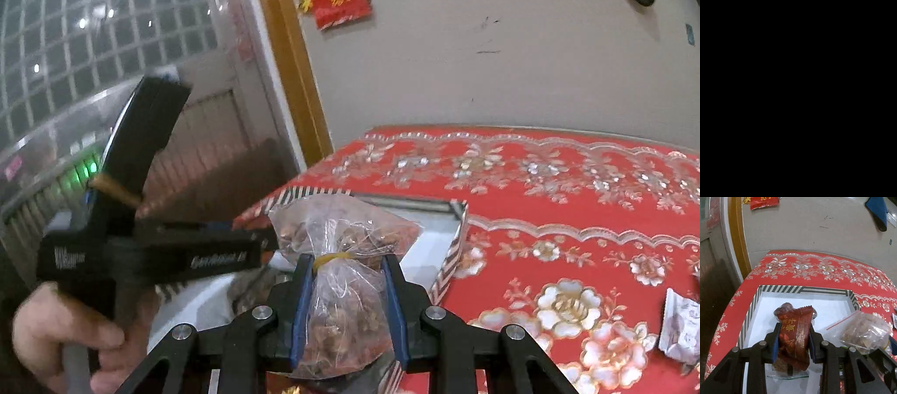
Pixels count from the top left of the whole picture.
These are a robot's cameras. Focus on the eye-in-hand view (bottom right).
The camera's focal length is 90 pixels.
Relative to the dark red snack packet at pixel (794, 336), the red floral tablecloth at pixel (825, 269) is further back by 24.9 cm.
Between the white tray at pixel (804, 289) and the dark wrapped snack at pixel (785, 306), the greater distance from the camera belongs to the white tray.
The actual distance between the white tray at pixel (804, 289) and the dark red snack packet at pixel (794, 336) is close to 12.9 cm.
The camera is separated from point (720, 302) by 35.6 cm.
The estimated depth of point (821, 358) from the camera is 6.3 cm.
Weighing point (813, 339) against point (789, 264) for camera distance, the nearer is point (813, 339).
